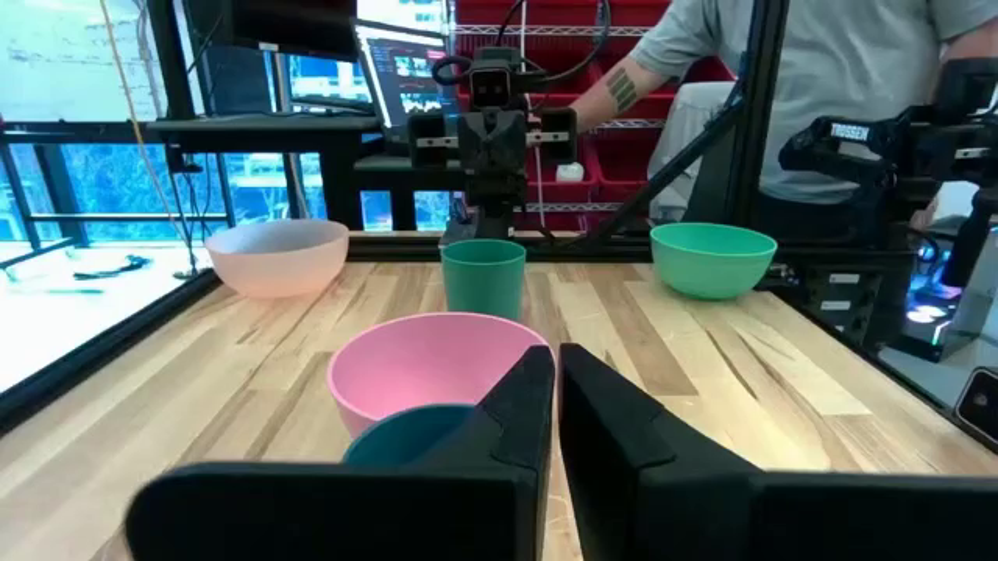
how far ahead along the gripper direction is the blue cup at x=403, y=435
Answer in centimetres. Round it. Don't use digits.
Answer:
Nine centimetres.
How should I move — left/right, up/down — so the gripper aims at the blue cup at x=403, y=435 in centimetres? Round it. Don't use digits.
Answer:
Six centimetres left, nine centimetres down.
